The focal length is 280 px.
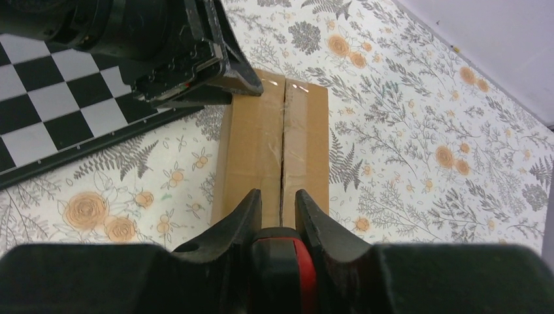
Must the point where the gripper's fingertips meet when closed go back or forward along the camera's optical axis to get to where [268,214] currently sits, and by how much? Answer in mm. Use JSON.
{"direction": "forward", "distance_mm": 87}

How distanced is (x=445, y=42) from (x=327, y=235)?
0.663 metres

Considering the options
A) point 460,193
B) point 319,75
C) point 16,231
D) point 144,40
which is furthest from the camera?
point 460,193

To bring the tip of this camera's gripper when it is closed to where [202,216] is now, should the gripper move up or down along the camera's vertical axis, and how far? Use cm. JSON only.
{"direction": "down", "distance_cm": 4.8}

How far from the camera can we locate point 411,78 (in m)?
0.508

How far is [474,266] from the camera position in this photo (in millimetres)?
32

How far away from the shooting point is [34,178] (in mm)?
293

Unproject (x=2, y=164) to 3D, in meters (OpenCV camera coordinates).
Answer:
(-0.268, 0.004, 0.270)

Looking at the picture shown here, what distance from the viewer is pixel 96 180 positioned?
31.0 centimetres

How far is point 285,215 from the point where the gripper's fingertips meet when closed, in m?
0.096

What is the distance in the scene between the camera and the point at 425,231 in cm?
43.1

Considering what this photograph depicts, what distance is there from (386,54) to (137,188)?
0.455m

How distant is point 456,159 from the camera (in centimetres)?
49.1

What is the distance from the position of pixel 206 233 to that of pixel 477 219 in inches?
20.78

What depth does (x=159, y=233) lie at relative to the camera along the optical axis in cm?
31.6

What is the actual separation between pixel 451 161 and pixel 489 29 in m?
0.276

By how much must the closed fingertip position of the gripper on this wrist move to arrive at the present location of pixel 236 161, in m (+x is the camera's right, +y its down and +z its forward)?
(-0.036, -0.017, 0.093)

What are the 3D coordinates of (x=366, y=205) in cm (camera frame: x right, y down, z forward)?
(12.6, 6.6, 41.0)

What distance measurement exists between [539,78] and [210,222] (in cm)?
68.2

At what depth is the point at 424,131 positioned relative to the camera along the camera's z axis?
1.588 feet

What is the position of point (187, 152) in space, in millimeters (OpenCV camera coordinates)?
(-114, -10, 349)

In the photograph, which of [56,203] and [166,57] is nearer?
[166,57]

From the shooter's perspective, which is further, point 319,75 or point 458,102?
point 458,102

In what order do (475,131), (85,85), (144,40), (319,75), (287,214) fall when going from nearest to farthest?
(144,40), (287,214), (85,85), (319,75), (475,131)

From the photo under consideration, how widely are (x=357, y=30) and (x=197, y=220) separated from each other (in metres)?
0.414

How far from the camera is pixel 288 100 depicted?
0.268 metres

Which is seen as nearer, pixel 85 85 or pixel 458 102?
pixel 85 85
